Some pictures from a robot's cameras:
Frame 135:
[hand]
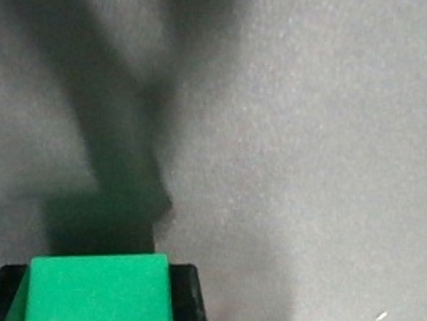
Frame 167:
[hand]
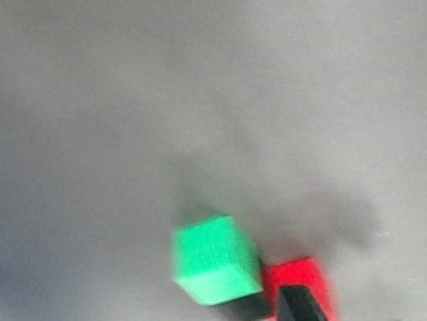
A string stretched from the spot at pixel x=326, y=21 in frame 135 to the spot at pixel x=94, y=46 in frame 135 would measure 46 mm.
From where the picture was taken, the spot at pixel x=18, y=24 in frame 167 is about 262 mm away.
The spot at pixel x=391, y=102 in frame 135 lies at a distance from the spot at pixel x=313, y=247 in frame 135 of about 55 mm.
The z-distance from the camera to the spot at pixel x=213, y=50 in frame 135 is 122 mm.
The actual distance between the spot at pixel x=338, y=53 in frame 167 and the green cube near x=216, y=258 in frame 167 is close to 138 mm.
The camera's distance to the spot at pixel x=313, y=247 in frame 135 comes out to 180 mm.
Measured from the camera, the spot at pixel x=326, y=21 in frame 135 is 121 mm away.
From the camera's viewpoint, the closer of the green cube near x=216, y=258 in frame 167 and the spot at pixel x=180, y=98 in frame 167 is the spot at pixel x=180, y=98 in frame 167.
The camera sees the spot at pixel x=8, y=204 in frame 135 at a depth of 147 mm.
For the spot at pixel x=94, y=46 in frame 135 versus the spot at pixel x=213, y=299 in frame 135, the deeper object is the spot at pixel x=213, y=299 in frame 135.
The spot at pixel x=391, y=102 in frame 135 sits 141 mm from the camera.
